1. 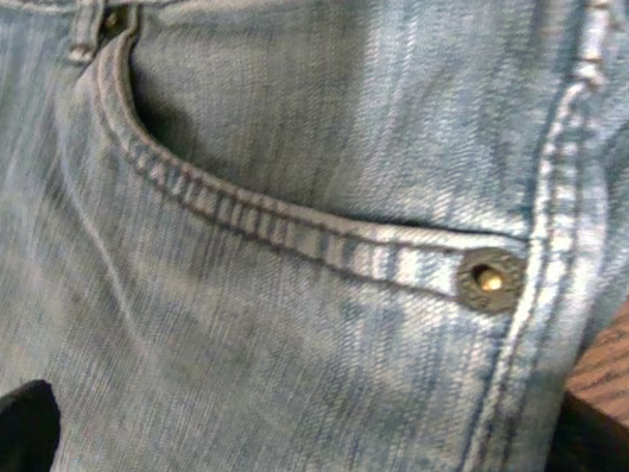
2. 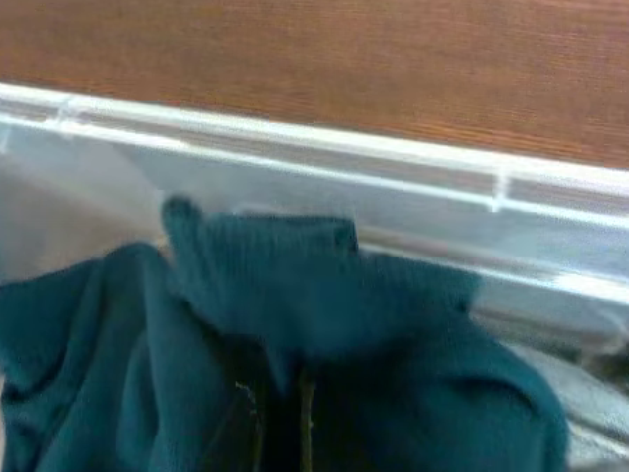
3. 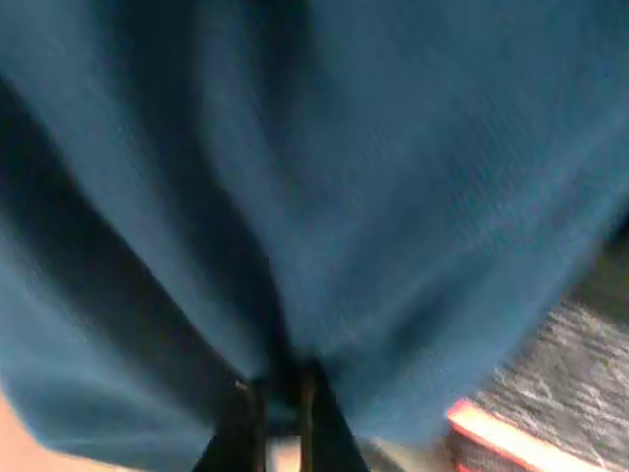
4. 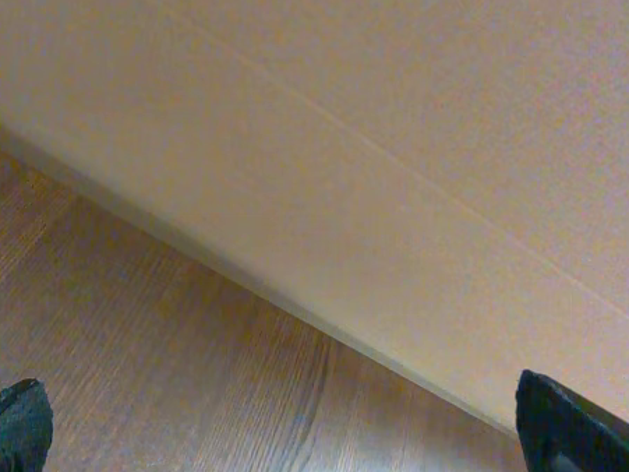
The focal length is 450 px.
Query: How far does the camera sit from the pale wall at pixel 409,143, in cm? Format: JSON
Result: {"value_cm": 29.7}
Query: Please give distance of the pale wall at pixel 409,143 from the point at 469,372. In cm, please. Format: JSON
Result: {"value_cm": 24.7}
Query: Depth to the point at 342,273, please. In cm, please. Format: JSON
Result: {"value_cm": 40.0}
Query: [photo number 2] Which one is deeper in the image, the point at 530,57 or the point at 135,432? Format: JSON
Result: {"value": "point at 530,57"}
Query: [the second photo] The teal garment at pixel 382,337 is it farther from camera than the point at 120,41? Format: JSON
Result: {"value": false}
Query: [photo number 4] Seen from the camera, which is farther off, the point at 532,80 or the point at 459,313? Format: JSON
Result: {"value": "point at 459,313"}
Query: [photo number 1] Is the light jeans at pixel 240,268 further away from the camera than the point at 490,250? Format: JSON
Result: {"value": true}
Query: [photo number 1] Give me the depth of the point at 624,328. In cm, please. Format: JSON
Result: {"value_cm": 9.6}
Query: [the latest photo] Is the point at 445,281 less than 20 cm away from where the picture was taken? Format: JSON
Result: {"value": false}
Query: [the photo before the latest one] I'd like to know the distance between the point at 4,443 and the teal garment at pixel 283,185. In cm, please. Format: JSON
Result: {"value_cm": 23.5}
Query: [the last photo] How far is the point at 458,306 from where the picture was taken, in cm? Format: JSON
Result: {"value_cm": 38.5}
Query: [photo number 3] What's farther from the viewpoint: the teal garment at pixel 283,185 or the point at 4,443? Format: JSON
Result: {"value": "point at 4,443"}
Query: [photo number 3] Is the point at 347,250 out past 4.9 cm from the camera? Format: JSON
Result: {"value": true}
